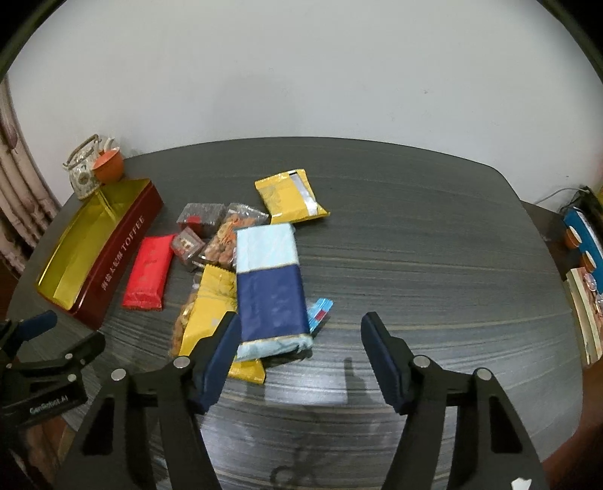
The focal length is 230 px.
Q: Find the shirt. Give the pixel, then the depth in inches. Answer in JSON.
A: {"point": null, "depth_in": null}
